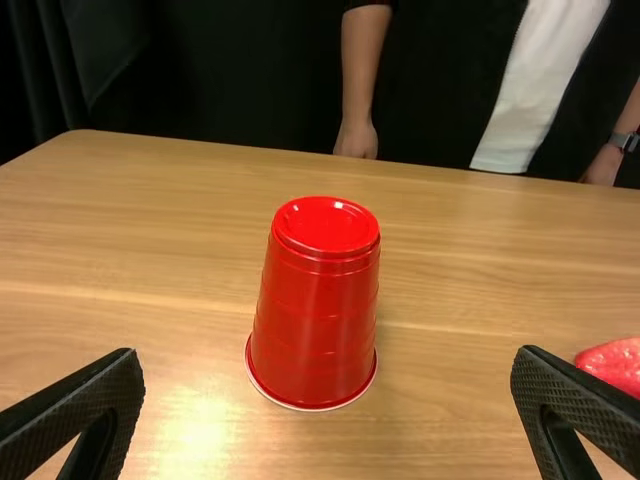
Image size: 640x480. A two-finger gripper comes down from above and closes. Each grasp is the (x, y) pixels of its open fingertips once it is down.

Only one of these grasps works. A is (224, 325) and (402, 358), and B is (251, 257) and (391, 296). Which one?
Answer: B

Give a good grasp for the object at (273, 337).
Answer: [[246, 266], [395, 285]]

